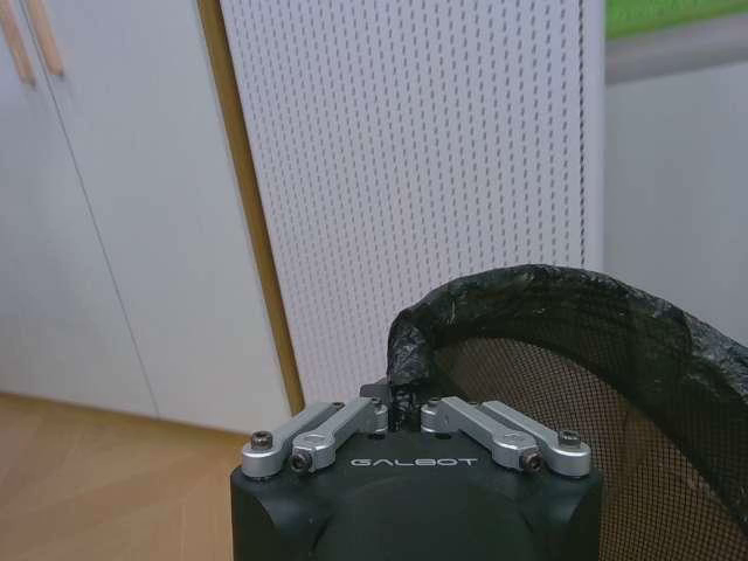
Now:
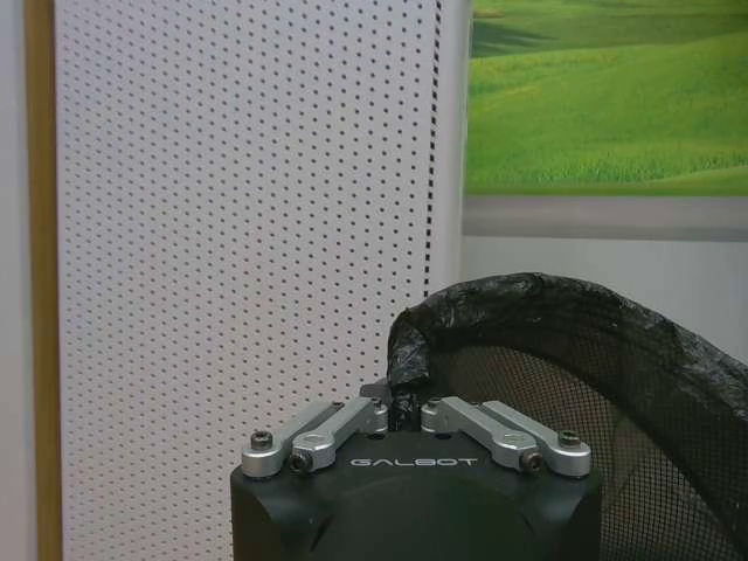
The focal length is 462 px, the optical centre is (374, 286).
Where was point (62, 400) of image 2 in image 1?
[282, 288]
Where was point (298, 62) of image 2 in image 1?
out of view
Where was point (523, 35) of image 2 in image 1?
out of view
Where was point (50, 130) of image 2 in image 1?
[230, 69]
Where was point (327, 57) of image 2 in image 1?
out of view
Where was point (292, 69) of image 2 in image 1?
out of view
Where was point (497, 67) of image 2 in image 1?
out of view
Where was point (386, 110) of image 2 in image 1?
out of view
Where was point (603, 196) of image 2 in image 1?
out of view
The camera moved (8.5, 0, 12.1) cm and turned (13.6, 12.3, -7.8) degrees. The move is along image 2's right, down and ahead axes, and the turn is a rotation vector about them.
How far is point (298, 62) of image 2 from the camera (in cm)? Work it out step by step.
Match in image 1: out of view, so can't triangulate
Depth ~ 52.9 cm
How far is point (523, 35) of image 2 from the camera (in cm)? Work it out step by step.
Match in image 1: out of view, so can't triangulate
Depth ~ 90.9 cm
